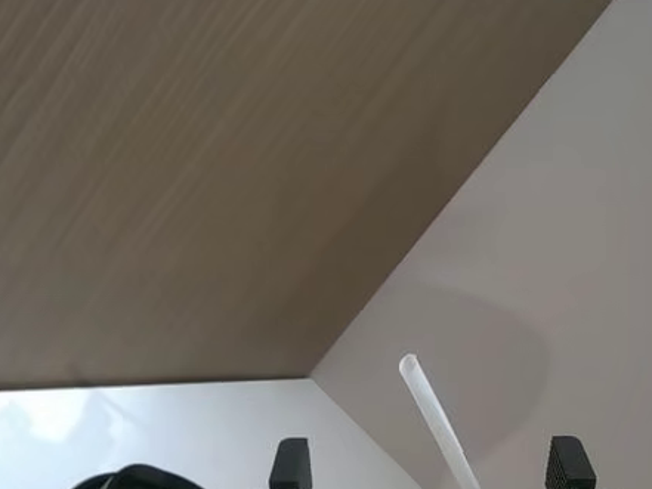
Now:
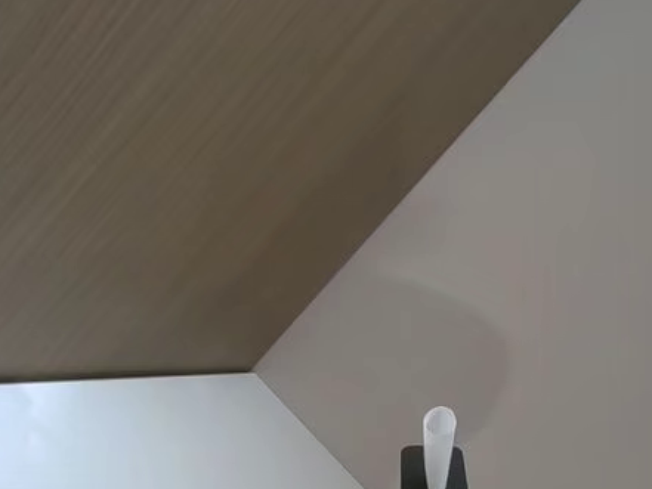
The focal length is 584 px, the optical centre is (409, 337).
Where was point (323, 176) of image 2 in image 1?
[365, 193]
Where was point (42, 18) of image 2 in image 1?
[140, 86]
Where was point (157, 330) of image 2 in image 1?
[226, 339]
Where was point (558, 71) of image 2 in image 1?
[579, 80]
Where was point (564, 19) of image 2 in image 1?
[582, 31]
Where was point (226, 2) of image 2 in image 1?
[279, 54]
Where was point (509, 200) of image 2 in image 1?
[540, 203]
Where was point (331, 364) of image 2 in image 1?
[382, 366]
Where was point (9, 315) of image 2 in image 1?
[110, 328]
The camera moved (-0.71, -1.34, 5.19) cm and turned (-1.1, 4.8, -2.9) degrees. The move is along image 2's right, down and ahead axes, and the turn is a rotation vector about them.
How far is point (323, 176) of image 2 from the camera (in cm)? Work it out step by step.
Same point in image 1: (365, 193)
Lens distortion: small
Corrected for the turn = (365, 193) rotated by (1.1, -4.8, 2.9) degrees = (323, 176)
Disparity in x = 323 − 323 = 0 px, too small to triangulate
Depth ≈ 54.9 cm
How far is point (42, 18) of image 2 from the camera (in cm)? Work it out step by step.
Same point in image 1: (140, 86)
Lens distortion: small
Corrected for the turn = (140, 86) rotated by (1.1, -4.8, 2.9) degrees = (90, 46)
Disparity in x = 90 − 42 = 48 px
Pixels from centre = 90 − 409 = -319 px
Depth = (focal length × move right − pixels from centre × move ahead) / disparity = (584 × (-0.71) − (-319) × 5.19) / 48 = (-414.64 − (-1655.61)) / 48 = 1240.97 / 48 = 25.9 cm
